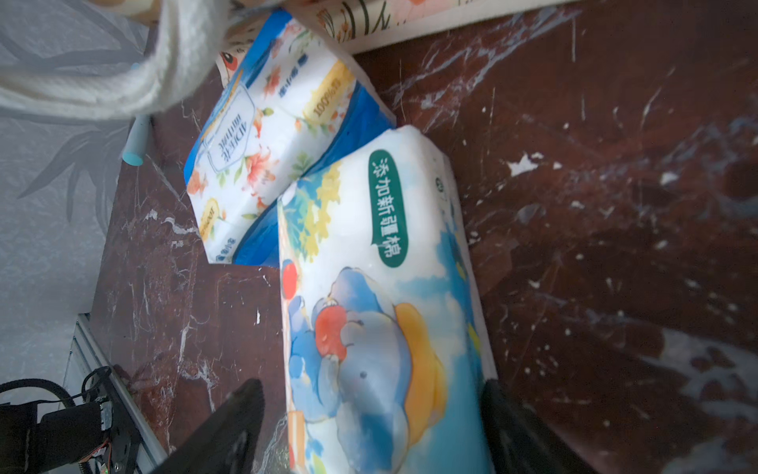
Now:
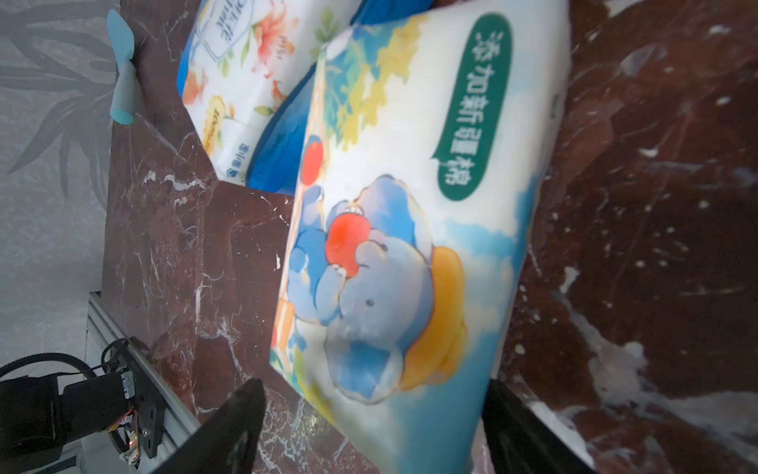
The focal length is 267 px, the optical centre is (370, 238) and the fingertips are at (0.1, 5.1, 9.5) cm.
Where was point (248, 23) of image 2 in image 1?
[242, 154]
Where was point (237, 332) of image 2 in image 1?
[216, 377]
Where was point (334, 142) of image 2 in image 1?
[302, 258]
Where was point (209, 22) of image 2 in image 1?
[213, 138]
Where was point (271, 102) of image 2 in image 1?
[255, 210]
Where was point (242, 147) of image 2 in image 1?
[230, 240]
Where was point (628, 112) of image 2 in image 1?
[521, 251]
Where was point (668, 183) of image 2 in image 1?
[546, 310]
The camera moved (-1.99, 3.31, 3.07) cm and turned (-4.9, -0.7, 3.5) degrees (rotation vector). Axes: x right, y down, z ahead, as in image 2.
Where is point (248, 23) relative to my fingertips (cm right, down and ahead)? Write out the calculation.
Same point in image 1: (242, 154)
Lens distortion: small
With the camera's turn undone = (242, 154) rotated by (4.9, 0.7, -3.5) degrees = (237, 137)
Disparity in y = 137 - 23 = 114 px
Pixels from centre = 137 - 238 = -101 px
Depth = (focal length × move down - pixels from centre × move ahead) / disparity = (267 × 3.31 - (-101) × 3.07) / 114 = (883.77 - (-310.07)) / 114 = 1193.84 / 114 = 10.5 cm
Right of the camera ≈ -4.8 cm
Down from the camera ≈ -8.0 cm
From the fingertips = (right, down, depth) - fingertips = (-4.8, -8.0, 10.5) - (0.1, 5.1, 9.5) = (-4.9, -13.1, 1.0) cm
Would the fingertips close on that exact spot? no
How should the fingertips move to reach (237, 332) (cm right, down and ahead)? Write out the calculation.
Same point in image 1: (216, 377)
Lens distortion: small, but non-square pixels can throw off triangulation
Estimated depth ≈ 24.1 cm
Right of the camera ≈ -12.0 cm
Down from the camera ≈ 7.9 cm
From the fingertips = (right, down, depth) - fingertips = (-12.0, 7.9, 24.1) - (0.1, 5.1, 9.5) = (-12.1, 2.8, 14.6) cm
Would the fingertips close on that exact spot? no
